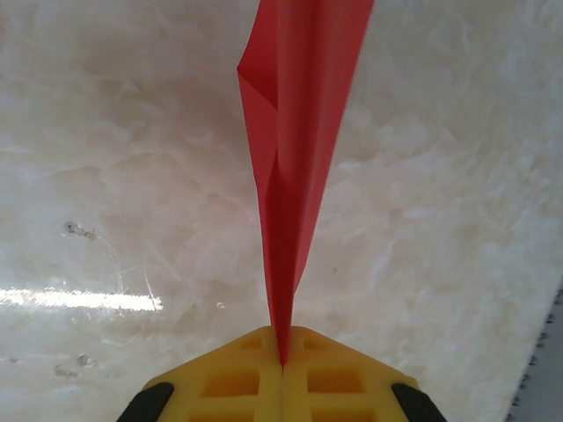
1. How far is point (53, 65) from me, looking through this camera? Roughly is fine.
approximately 14 cm
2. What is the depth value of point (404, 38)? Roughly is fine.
approximately 21 cm
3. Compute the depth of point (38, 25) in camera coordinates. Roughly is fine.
approximately 14 cm
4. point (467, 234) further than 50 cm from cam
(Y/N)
N
